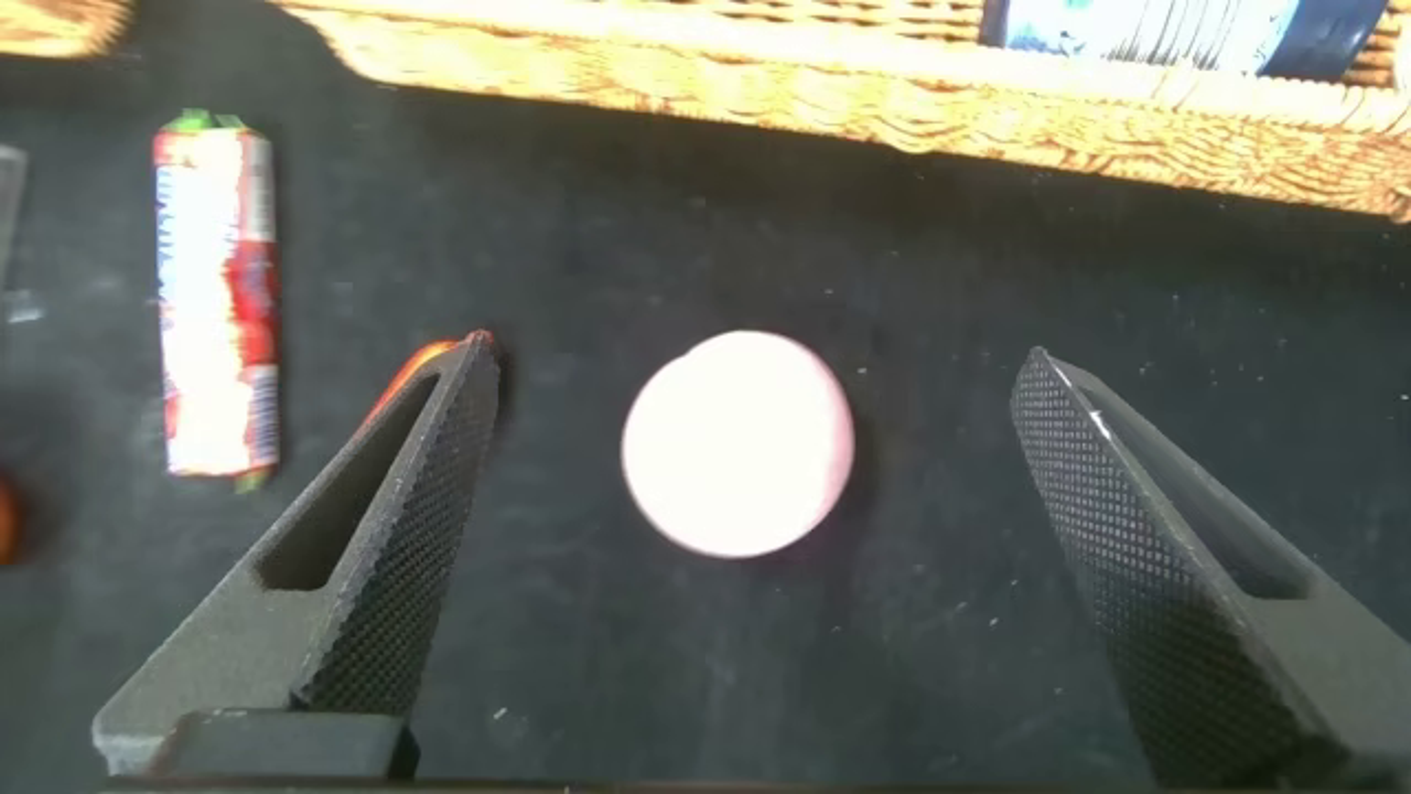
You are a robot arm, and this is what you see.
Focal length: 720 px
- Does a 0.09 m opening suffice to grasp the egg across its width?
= Yes.
